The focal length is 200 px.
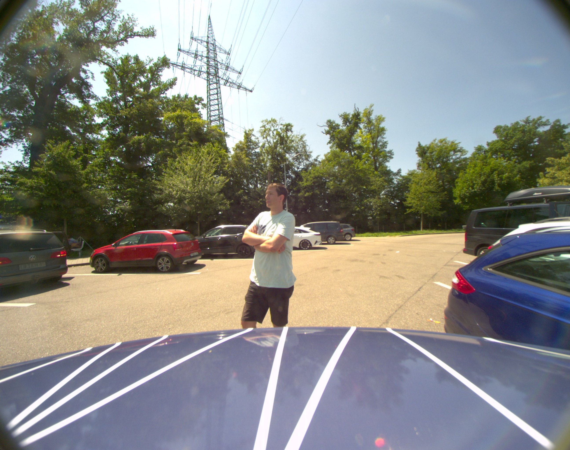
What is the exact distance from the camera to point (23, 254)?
5.26 m

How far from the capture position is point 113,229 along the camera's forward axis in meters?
18.9

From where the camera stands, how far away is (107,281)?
21.5ft

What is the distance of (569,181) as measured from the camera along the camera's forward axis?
13347 millimetres

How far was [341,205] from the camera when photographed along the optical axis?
27321 mm

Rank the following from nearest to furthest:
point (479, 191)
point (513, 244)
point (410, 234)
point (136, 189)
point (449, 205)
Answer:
1. point (513, 244)
2. point (136, 189)
3. point (410, 234)
4. point (479, 191)
5. point (449, 205)

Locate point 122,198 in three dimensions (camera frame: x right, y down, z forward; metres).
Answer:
(-18.57, -3.23, 22.74)

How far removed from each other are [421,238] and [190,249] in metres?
19.3

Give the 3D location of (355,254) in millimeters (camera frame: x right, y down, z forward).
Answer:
(3654, 1413, 10570)

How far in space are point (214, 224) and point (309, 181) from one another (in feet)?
44.4

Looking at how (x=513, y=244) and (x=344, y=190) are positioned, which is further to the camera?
(x=344, y=190)

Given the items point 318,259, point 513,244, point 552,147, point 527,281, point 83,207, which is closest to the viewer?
point 527,281

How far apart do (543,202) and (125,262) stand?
506 inches

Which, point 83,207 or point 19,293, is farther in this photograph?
point 83,207

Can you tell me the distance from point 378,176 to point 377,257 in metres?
28.2

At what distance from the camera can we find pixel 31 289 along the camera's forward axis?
19.4 ft

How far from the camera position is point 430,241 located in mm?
16063

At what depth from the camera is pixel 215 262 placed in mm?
9340

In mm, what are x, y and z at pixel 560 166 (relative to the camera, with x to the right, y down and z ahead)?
(19357, -4300, 14136)

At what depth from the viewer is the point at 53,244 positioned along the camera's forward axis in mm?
5704

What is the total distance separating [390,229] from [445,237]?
16098 mm

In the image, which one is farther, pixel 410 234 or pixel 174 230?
pixel 410 234

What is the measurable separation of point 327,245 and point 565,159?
17087 mm
